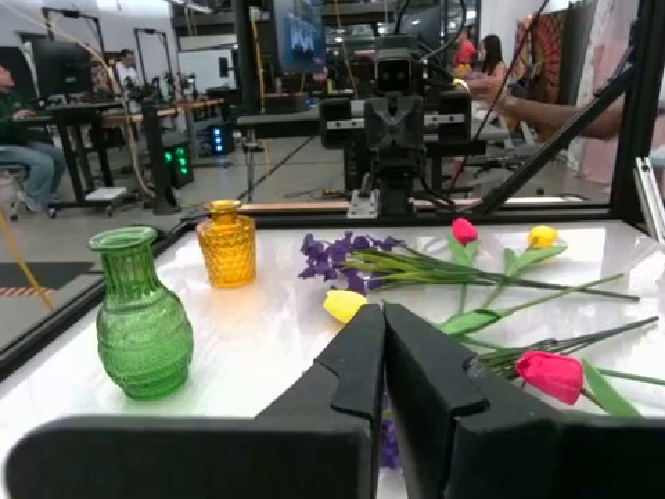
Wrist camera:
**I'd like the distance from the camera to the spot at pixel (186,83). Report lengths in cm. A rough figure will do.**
498

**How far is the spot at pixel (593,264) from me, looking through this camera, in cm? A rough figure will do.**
55

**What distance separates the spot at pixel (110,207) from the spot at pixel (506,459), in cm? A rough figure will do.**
479

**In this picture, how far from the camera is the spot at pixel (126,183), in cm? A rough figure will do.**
468

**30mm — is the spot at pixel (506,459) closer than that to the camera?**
no

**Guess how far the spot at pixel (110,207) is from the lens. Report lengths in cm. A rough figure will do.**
431

